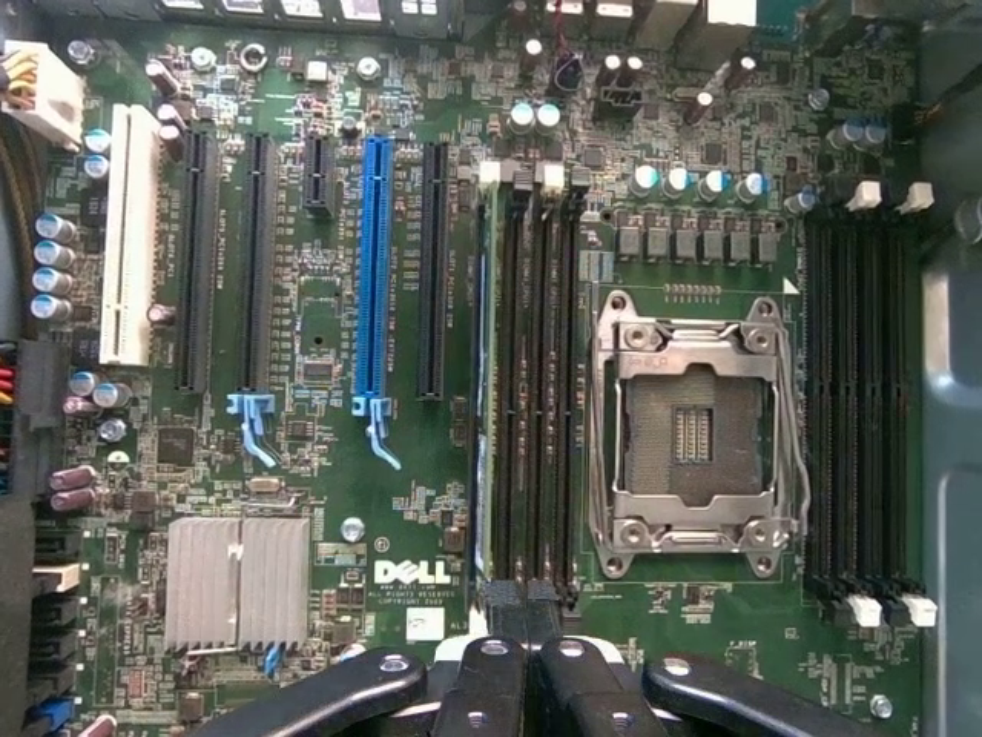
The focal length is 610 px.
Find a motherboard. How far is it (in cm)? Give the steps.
Location: (537, 300)
Edges: (67, 373), (915, 367)
Apparent size = sqrt((915 - 67)**2 + (373 - 367)**2) = 848 px
Actual size ~ 31.0 cm
Distance from the camera = focal length * actual size / apparent size = 610 * 31.0 / 848 = 22.3 cm
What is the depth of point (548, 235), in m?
0.22
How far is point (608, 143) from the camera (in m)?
0.23
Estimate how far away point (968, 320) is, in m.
0.22
